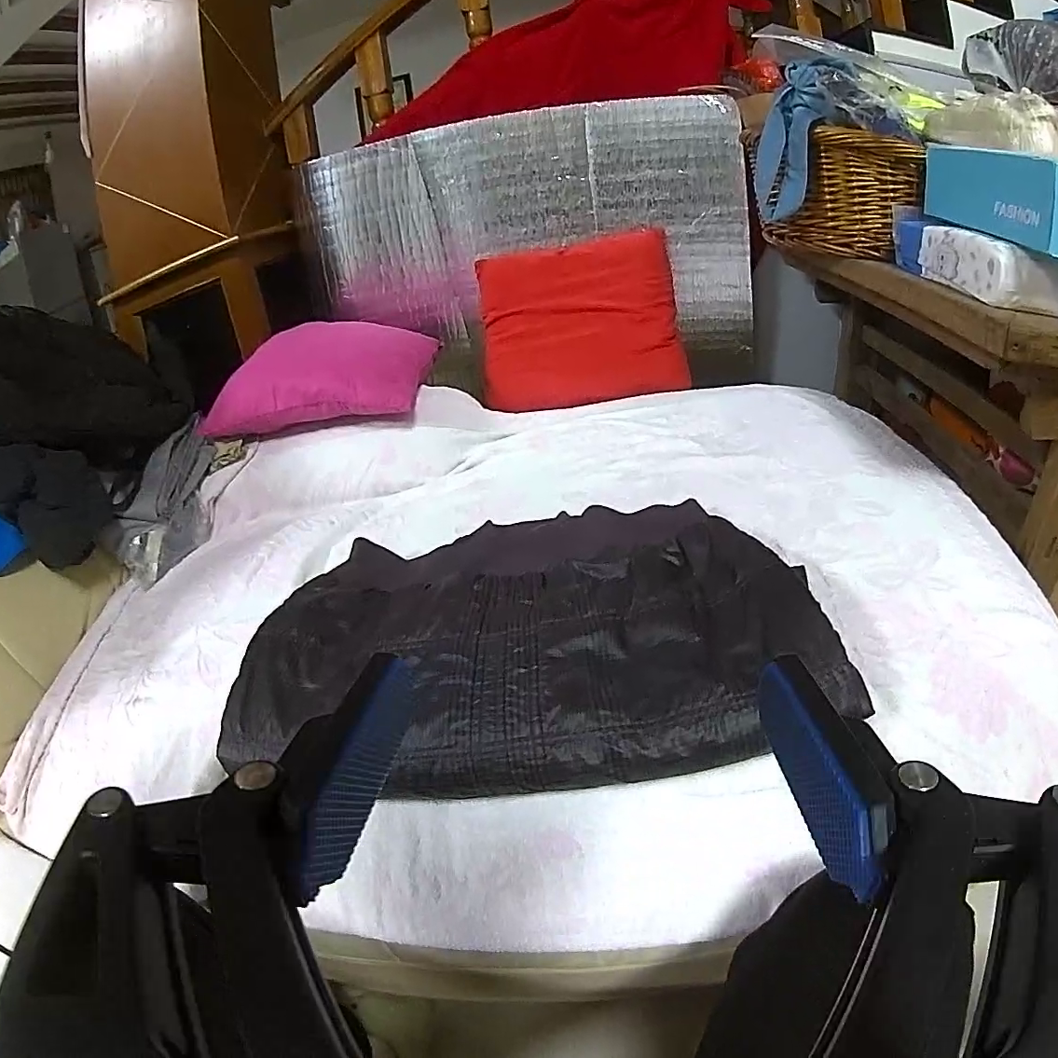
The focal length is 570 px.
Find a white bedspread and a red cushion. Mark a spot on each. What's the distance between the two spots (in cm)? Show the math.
White bedspread: at (960, 652), depth ≈ 45.4 cm
Red cushion: at (582, 323), depth ≈ 113.5 cm
Offset across the image ≈ 62.7 cm
Depth offset = 113.5 - 45.4 = 68.1 cm
Distance = √(offset across the image² + depth offset²) = √(62.7² + 68.1²) = 92.6 cm
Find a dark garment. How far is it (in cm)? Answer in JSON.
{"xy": [597, 647], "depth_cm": 45.2}
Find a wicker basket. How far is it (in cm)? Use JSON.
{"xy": [861, 176], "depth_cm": 72.9}
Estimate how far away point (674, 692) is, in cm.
40.8
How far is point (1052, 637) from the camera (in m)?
0.442
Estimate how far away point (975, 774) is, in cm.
34.7
